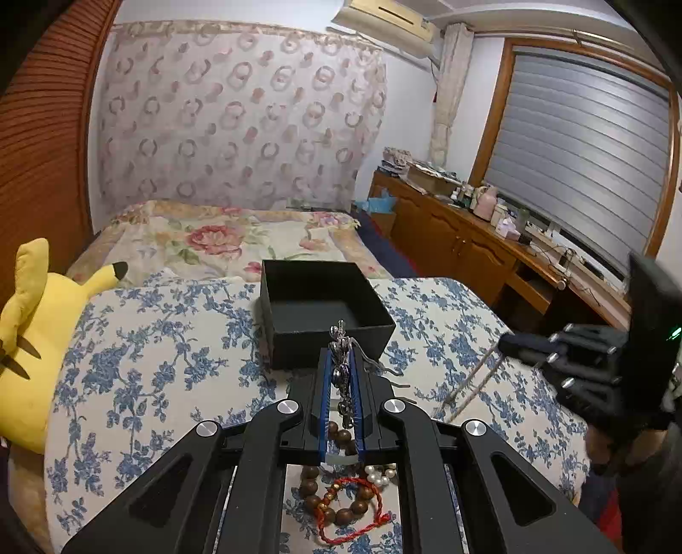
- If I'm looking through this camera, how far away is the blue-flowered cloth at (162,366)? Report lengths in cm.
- The depth is 21.5 centimeters.
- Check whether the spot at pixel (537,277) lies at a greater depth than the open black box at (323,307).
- Yes
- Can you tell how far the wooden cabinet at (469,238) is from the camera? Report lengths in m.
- Approximately 1.433 meters.
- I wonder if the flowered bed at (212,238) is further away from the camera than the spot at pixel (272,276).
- Yes
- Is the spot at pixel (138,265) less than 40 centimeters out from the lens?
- No
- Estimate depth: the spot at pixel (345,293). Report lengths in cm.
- Maybe 37.5 centimeters.
